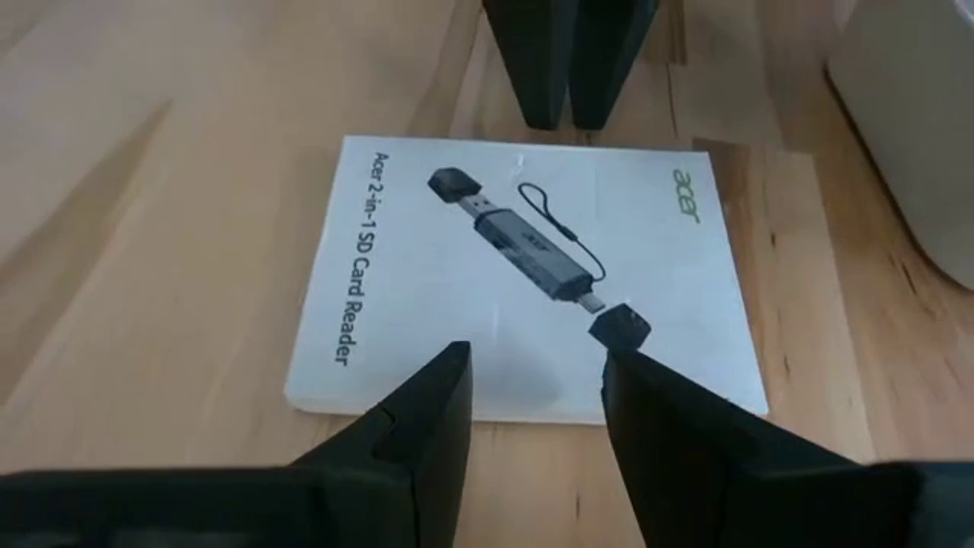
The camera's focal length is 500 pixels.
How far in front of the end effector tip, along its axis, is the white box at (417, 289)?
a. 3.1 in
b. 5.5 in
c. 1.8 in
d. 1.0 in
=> d
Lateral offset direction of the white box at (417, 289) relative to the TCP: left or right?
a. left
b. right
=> a
